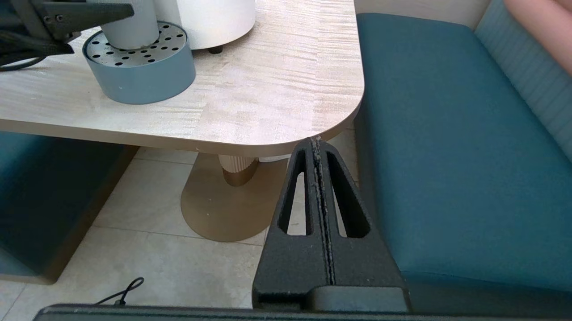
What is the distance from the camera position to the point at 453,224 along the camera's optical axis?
61.5 centimetres

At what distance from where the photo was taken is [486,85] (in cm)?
96.0

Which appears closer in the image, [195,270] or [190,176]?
[195,270]

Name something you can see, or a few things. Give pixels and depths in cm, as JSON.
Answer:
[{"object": "teal bench seat", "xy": [447, 133], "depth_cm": 79.8}]

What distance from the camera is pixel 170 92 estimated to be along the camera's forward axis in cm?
35.7

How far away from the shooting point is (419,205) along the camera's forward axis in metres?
0.642

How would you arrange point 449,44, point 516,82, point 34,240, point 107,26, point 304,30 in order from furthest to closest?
point 449,44 → point 516,82 → point 34,240 → point 304,30 → point 107,26

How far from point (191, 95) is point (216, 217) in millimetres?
777

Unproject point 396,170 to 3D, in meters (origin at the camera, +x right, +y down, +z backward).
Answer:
(0.265, 0.021, -0.707)

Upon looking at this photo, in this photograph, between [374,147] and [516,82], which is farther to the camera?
[516,82]

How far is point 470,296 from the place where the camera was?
0.595 m

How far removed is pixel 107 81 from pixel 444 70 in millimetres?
1041

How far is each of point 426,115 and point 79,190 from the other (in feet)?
3.633

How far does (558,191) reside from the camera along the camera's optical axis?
0.690 meters

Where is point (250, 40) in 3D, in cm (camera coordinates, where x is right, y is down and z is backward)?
(-6.1, -19.7, -46.8)

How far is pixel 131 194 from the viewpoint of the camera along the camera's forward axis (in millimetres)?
1128

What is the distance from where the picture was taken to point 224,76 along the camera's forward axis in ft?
1.306

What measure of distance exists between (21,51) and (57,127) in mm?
81
